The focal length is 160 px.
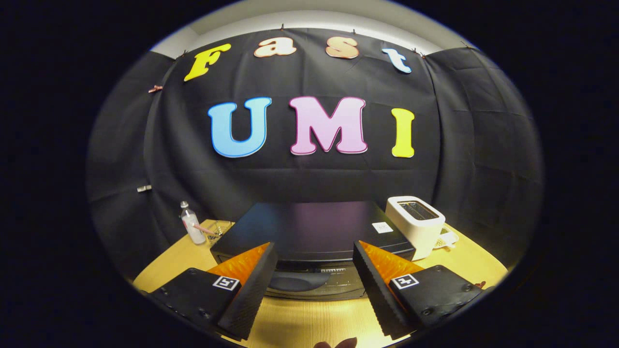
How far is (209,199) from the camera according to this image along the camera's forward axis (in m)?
0.67

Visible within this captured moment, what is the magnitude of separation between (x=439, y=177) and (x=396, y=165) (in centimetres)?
41.1

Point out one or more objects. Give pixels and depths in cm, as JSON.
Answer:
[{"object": "toaster oven", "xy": [309, 232], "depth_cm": 25.9}, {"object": "white toaster", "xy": [416, 223], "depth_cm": 31.5}, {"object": "bottle", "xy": [191, 228], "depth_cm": 40.8}]

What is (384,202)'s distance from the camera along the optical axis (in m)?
0.79

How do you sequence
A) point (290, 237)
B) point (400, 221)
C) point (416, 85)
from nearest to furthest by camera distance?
point (290, 237) → point (400, 221) → point (416, 85)

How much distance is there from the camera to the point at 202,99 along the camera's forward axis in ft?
1.83

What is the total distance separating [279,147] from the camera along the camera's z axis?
2.209ft

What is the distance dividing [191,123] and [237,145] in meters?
0.33

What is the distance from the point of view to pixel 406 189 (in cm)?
79.6

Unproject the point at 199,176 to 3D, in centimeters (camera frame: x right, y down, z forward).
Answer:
(-57.0, -2.4, 64.3)

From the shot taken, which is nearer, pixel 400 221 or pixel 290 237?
pixel 290 237

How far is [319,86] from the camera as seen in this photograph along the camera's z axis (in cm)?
62.8

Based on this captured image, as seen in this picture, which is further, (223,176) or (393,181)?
(393,181)

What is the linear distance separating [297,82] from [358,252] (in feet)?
2.58

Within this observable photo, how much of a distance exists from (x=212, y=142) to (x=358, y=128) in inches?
27.62

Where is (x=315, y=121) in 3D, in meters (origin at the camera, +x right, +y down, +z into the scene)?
(0.006, -0.304, 0.663)

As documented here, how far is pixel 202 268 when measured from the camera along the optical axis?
31.7 centimetres

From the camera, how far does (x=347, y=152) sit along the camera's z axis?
711mm
